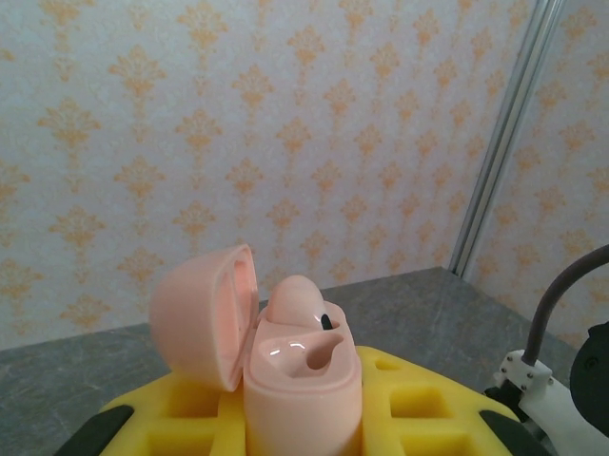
Input: Please compare pixel column 386, row 245 and pixel column 228, row 420 and say which is nearer to the camera.
Output: Pixel column 228, row 420
Input: Tell me the distance between the camera and the open pink case at pixel column 300, row 381. (Unit: centimeters) Roughly is fine.
Output: About 6 cm
Input: Which one is more distant from the lens: pixel column 197, row 214 or pixel column 184, row 35?
Output: Pixel column 197, row 214
Input: please estimate depth for pixel column 15, row 343
(Unit: centimeters) Roughly is fine.
Output: About 47 cm
